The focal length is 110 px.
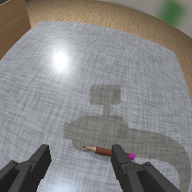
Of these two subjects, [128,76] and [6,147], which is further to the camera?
[128,76]

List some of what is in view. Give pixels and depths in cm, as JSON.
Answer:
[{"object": "marker", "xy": [105, 151], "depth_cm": 18.7}]

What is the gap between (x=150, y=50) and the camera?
39.2 cm

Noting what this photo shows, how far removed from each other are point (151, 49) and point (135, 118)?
328mm

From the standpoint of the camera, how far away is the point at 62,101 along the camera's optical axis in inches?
9.47

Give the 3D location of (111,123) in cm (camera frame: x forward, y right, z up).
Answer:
(23.1, 3.4, -5.8)

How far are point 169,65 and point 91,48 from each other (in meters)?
0.319

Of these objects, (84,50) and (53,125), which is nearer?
(53,125)

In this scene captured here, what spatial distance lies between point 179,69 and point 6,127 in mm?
632

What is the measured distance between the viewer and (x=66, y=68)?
11.35 inches

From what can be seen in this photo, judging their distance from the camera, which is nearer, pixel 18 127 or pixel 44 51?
pixel 18 127

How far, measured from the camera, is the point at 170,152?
0.208m

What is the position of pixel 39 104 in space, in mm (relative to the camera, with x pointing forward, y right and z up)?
(229, -131, -18)

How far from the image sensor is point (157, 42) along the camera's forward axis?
182.2 cm

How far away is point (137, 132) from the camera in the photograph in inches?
8.89

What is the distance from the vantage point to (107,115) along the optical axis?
0.238 m

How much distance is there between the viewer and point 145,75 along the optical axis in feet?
1.034

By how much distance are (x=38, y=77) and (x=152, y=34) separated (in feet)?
8.497
